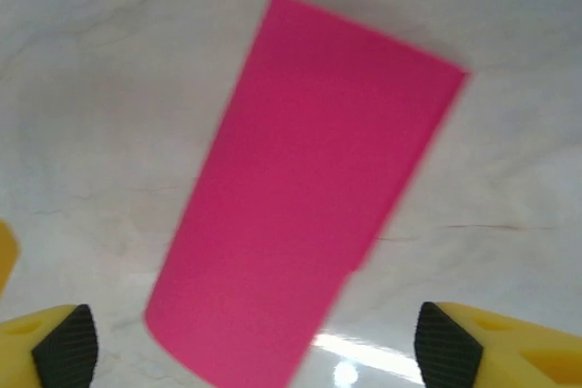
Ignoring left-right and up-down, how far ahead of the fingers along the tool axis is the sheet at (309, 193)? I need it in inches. Approx. 4.4 inches.
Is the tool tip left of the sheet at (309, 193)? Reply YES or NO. YES.
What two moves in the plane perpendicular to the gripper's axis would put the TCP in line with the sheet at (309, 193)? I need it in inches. 1.1 inches right; 1.3 inches down.
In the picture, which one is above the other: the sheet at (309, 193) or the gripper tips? The sheet at (309, 193).
